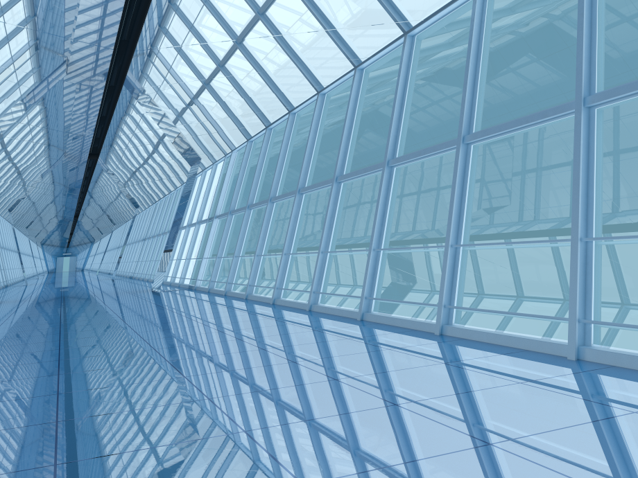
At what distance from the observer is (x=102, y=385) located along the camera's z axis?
5.54m

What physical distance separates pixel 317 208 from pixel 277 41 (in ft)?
79.8

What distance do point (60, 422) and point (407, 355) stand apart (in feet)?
9.98

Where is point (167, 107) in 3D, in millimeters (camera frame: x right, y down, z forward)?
(-2930, -2446, 11121)

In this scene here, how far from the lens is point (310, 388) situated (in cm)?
494

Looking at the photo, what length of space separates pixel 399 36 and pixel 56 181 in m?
15.2

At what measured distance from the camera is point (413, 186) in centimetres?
3860

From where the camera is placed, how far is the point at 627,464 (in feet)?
9.95

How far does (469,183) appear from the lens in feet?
139

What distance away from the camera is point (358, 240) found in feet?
112

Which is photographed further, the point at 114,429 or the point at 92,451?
the point at 114,429

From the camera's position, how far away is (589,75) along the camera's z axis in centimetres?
575

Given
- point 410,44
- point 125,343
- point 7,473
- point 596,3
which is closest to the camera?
point 7,473

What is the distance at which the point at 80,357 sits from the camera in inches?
284

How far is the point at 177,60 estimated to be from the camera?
8.12 meters

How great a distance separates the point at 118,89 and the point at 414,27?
199 inches

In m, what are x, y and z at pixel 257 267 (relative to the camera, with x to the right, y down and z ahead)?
(-1.45, 0.60, 14.76)

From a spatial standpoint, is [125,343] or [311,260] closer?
[125,343]

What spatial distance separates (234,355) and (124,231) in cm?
5393

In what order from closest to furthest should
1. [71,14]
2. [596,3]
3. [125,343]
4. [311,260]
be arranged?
[596,3], [71,14], [125,343], [311,260]

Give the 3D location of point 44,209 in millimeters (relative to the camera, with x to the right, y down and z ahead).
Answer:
(-14697, -1560, 32345)

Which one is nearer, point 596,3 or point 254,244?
point 596,3

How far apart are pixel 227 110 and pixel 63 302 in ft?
27.0
